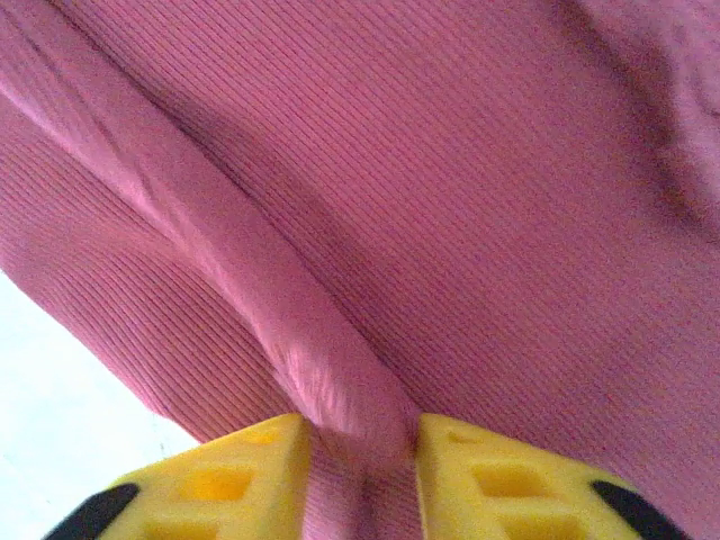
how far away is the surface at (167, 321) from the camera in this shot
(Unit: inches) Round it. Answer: 4 in
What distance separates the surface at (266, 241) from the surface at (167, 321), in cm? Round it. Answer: 3 cm
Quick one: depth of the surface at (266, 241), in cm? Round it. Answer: 9 cm
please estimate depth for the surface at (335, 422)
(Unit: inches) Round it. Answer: 3 in
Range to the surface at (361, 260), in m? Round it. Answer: 0.09 m
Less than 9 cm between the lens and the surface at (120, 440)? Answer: no
